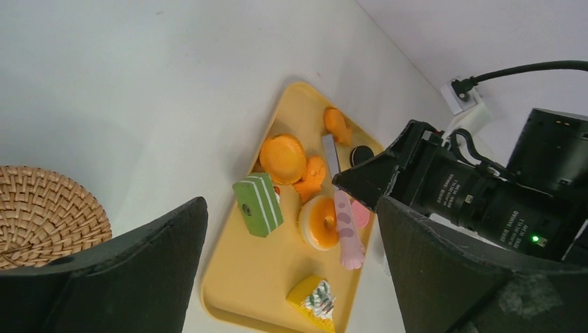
The side-to-side move that centers the gripper on the striped green block is 41 mm left.
From the end effector fingertips to the yellow tray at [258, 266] it is 228 mm.
Along the gripper's pointing direction, the striped green block lies ahead of the fingertips by 101 mm.
